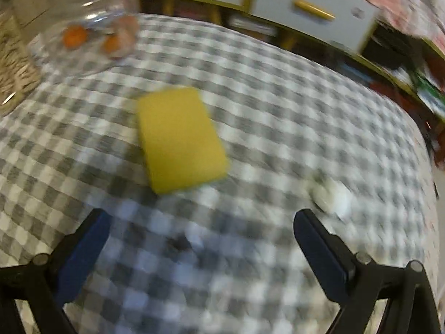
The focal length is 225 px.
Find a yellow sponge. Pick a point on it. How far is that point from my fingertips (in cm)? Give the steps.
Where the fingertips would meet: pixel (199, 207), depth ≈ 13.1 cm
Yellow sponge: pixel (179, 138), depth ≈ 17.1 cm
Forward = object depth - fingertip depth = 17.1 - 13.1 = 4.0 cm
Right of the fingertips ≈ -1.5 cm
Down from the fingertips ≈ -4.3 cm
Straight-line distance = √(forward² + right² + down²) = √(4.0² + (-1.5)² + (-4.3)²) = 6.1 cm
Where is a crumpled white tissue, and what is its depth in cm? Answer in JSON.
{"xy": [332, 196], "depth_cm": 17.3}
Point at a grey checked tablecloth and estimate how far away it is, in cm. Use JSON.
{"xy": [246, 102], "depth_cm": 23.8}
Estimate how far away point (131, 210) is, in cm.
17.0
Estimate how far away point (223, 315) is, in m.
0.137
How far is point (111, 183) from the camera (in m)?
0.180
